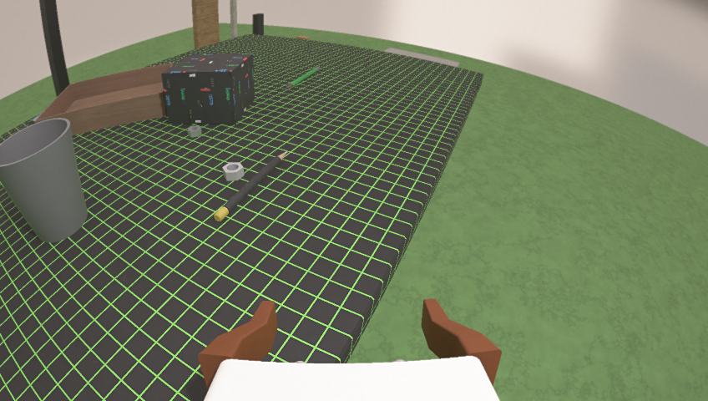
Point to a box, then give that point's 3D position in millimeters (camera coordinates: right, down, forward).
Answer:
(209, 88), at (-185, -143, 413)

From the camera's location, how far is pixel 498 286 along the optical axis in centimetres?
115.0

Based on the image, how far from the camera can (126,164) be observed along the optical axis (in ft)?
1.16

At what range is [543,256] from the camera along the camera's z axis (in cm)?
128.4

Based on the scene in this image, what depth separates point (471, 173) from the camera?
1762mm

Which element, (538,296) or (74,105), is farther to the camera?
(538,296)

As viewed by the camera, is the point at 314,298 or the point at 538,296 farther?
the point at 538,296

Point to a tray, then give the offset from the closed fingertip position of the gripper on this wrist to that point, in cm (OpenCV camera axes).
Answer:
[110, 93], offset (-46.4, -26.2, 37.7)

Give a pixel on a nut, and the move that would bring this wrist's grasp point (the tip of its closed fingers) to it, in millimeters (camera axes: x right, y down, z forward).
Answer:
(233,171), offset (-117, -85, 169)

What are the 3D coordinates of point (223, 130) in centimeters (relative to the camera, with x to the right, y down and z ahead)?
(-16.9, -9.0, 42.9)

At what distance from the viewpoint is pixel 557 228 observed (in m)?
1.44

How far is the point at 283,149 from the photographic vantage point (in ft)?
1.30

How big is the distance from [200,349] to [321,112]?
14.73 inches

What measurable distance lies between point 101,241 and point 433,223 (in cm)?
128.2

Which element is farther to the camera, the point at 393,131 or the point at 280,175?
the point at 393,131

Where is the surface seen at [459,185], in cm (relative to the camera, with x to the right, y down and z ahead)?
(51.3, -7.5, 166.1)

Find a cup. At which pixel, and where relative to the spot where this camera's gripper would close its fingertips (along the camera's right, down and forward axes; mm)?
(44, 179), offset (-248, -74, 42)

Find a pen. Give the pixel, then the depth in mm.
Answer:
(248, 188), 320 mm

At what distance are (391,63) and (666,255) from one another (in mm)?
1744

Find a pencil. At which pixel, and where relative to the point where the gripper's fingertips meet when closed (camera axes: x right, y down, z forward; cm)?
[303,78], offset (-8.8, -27.6, 43.7)

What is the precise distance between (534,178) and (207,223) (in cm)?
188.4

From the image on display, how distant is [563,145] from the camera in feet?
7.25

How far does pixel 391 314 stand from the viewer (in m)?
1.04
